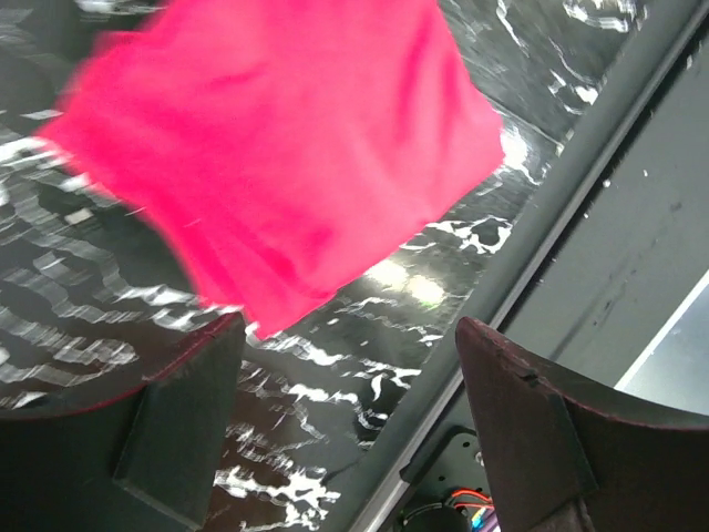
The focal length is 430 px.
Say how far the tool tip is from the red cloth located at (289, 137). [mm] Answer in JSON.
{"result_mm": 123}
